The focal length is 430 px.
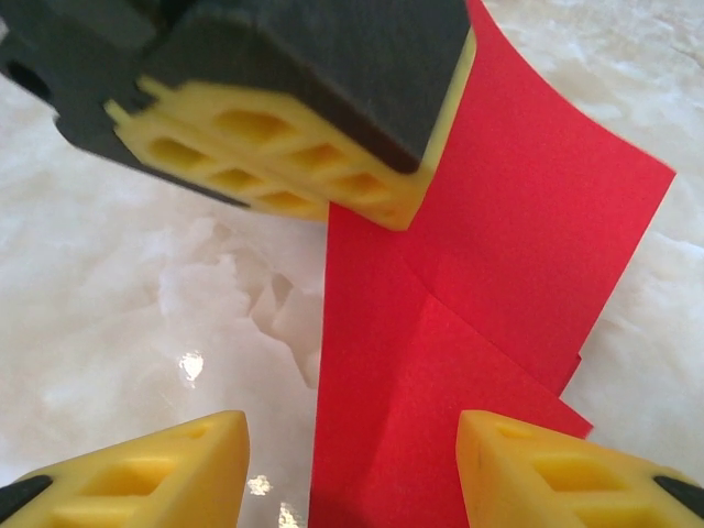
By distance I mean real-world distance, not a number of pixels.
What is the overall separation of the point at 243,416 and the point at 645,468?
0.234 ft

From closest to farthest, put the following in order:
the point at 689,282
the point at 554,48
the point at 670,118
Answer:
1. the point at 689,282
2. the point at 670,118
3. the point at 554,48

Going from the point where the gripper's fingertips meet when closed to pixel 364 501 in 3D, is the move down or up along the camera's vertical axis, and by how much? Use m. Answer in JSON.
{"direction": "down", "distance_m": 0.029}

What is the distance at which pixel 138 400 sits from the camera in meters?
0.132

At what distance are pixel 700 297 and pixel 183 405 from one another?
19.5cm

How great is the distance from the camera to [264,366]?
0.141 metres

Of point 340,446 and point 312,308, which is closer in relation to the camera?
point 340,446

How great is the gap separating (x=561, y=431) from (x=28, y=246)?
7.84 inches

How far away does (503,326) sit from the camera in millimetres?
149

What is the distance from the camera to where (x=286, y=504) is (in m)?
0.119

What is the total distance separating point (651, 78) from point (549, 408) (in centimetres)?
23.3

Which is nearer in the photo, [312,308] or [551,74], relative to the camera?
[312,308]

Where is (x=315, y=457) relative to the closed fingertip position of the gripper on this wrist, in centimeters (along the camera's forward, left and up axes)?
(2.7, 1.1, -1.7)

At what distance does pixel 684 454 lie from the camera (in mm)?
134

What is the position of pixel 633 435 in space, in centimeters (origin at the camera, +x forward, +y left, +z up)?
(13.6, -8.9, -5.3)

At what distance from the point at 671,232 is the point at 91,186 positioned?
251 mm

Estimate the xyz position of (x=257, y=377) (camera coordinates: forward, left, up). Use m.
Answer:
(0.139, 0.030, -0.035)

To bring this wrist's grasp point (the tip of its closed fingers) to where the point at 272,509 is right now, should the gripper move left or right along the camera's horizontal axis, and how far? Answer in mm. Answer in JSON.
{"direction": "left", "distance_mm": 23}

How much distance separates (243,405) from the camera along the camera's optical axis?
0.134 m

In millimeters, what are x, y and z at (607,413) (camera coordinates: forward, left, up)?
(139, -83, -47)

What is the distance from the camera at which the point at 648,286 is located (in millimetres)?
169

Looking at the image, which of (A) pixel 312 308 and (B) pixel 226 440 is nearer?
(B) pixel 226 440

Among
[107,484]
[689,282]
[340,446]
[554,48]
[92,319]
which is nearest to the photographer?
[107,484]

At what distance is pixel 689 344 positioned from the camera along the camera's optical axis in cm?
15.6

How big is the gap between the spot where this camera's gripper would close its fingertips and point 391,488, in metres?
0.039

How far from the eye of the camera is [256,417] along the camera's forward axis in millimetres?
132
